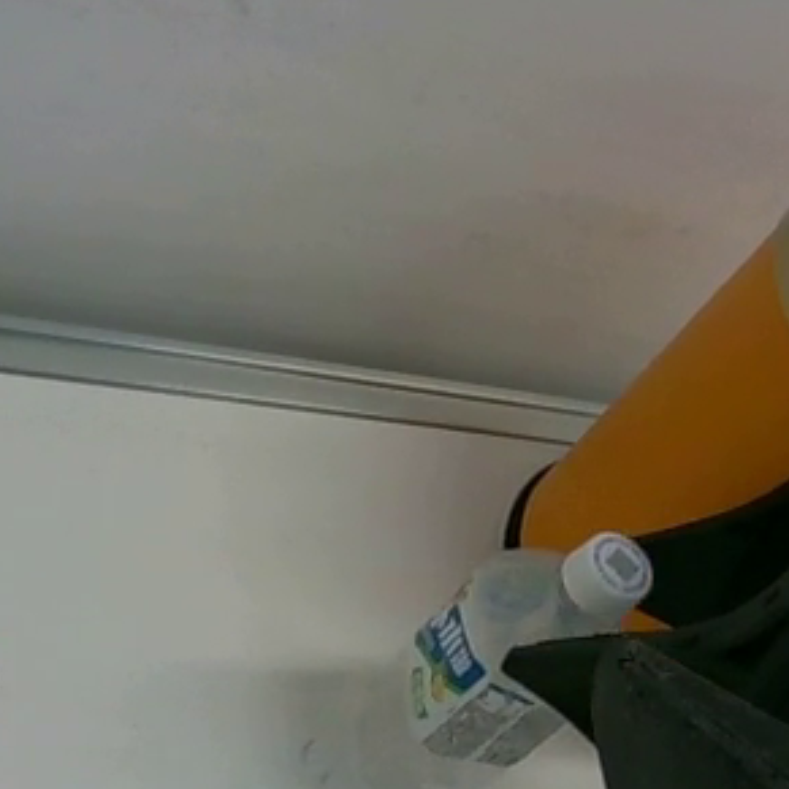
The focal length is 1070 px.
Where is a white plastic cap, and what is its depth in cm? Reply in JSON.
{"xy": [608, 576], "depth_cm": 38.9}
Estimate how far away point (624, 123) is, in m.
0.59
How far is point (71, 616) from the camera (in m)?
0.52
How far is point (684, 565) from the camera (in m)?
0.40
